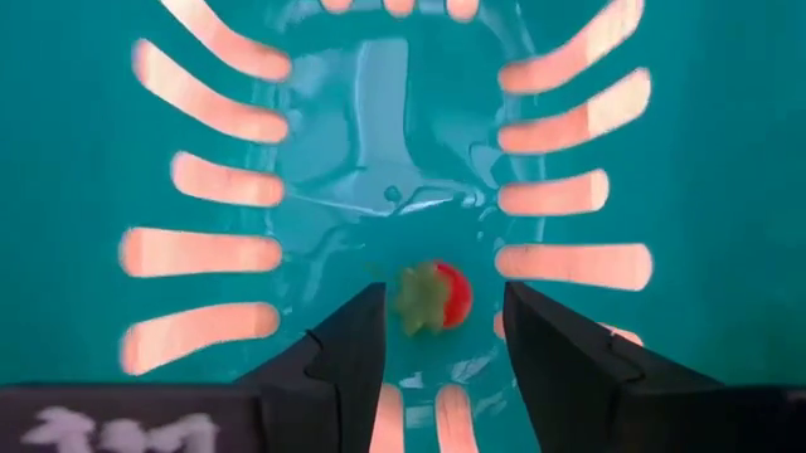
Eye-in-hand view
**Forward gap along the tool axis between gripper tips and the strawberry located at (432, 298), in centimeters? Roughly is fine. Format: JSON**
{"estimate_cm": 5}

